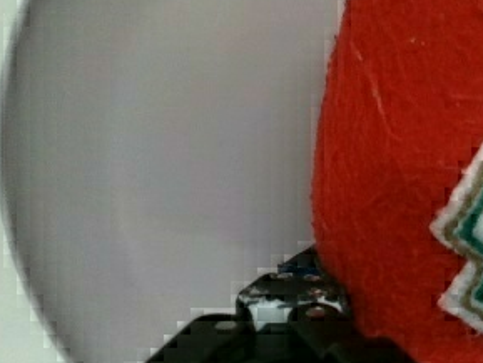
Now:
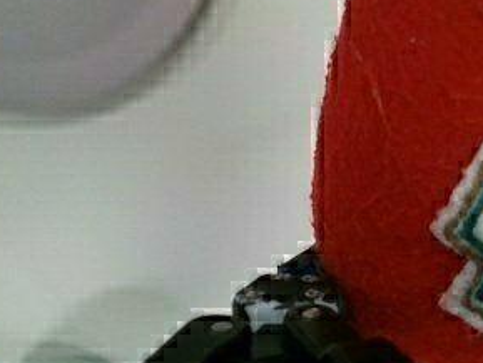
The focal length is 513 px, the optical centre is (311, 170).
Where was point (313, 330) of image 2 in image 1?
on the gripper
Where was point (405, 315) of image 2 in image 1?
moved
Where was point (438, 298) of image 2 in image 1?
moved
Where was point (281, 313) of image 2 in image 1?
moved
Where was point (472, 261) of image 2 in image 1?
moved
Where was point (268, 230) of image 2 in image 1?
out of view
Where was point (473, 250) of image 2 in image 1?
moved
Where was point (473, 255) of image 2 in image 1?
moved
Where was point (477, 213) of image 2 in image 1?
moved
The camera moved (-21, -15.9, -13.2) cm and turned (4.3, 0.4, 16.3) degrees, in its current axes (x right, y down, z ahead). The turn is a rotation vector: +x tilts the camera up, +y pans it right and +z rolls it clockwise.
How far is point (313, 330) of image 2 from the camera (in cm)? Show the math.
Match in image 1: it moves with the camera, so can't triangulate
Depth by eye ~ 10.2 cm
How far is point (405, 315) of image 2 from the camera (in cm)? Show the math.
Match in image 1: it moved, so can't triangulate
Depth by eye ~ 12.6 cm
